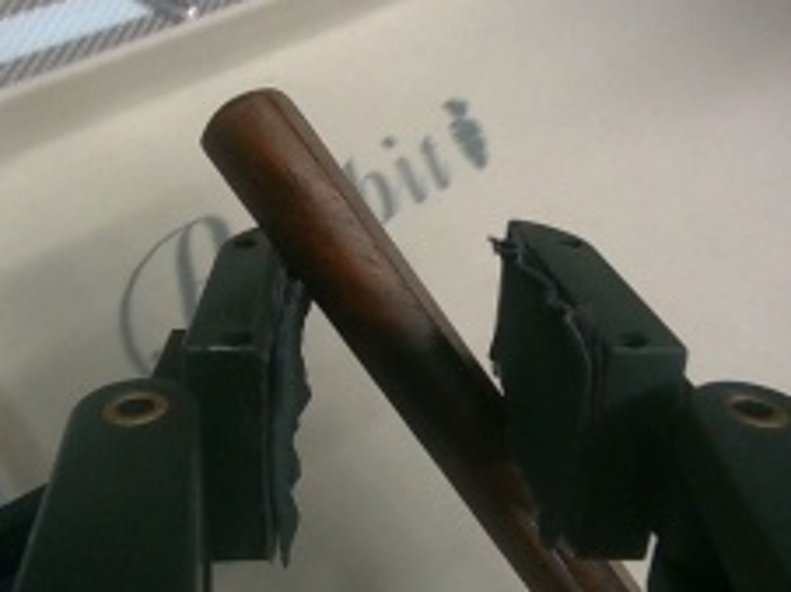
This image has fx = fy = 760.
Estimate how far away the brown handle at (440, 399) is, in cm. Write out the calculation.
Real size: about 1.1 cm
Edge pixels: (407, 423), (481, 370)
Size in the image = sqrt((481 - 407)^2 + (423 - 370)^2) = 91 px
Depth = focal length * real size / size in the image = 760 * 1.1 / 91 = 9.2 cm
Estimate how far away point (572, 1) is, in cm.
21.9
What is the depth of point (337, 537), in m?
0.131
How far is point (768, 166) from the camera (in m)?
0.210
